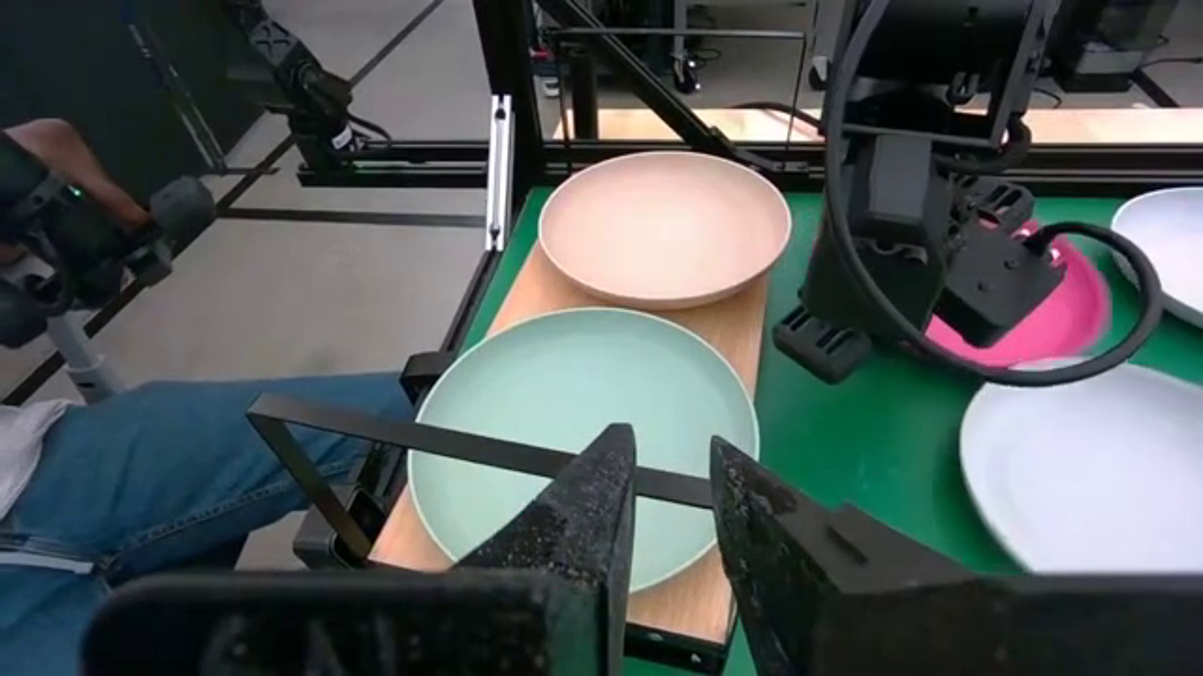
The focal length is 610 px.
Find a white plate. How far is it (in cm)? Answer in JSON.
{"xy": [1083, 449], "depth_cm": 38.0}
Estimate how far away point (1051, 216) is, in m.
0.553
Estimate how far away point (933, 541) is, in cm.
35.7
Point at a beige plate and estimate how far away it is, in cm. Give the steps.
Pixel: (666, 222)
Opposite edges: (540, 230), (788, 230)
Size in pixels = 788 − 540 = 248 px
Actual size ≈ 19.5 cm
Distance from the camera = focal length × actual size ÷ size in pixels = 610 × 19.5 ÷ 248 = 48.0 cm
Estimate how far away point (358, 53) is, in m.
3.200
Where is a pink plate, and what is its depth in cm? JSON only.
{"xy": [1059, 331], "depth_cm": 45.2}
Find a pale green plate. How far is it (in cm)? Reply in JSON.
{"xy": [587, 368], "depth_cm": 40.5}
